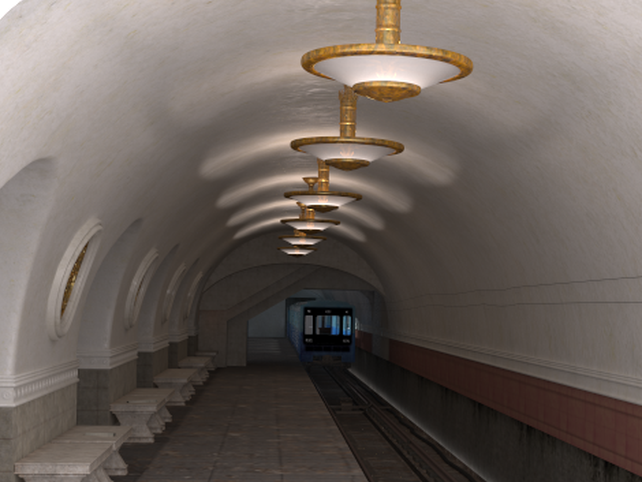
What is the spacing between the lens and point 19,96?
709 centimetres

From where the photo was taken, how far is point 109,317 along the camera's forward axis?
1611 cm

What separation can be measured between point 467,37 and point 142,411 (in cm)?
861

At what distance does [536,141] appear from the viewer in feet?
36.9

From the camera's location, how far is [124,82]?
8.73 metres

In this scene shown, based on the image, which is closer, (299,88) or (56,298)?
(56,298)

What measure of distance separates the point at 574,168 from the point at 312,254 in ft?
79.0

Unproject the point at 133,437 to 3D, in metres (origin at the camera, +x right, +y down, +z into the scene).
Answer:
(-2.47, 2.60, 16.14)

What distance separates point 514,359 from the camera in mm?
17118

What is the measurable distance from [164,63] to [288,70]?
7.31ft

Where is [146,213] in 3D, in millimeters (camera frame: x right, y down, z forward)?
(-2079, -319, 14868)

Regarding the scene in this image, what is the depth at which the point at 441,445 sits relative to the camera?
24.5 meters

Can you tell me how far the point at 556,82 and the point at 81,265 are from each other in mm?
5307

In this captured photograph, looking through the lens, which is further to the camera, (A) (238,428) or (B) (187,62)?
(A) (238,428)

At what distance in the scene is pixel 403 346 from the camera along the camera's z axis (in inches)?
1250

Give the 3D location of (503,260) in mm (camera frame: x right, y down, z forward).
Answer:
(2506, 258, 16543)

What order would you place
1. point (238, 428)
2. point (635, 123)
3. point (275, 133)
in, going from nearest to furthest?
point (635, 123) < point (275, 133) < point (238, 428)

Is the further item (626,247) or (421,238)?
(421,238)

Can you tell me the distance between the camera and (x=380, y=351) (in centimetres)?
3836

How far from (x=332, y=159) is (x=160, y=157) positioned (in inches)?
97.8

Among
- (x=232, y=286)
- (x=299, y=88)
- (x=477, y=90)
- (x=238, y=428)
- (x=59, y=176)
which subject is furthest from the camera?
(x=232, y=286)

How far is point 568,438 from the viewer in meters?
14.0

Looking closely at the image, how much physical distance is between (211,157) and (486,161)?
11.3ft
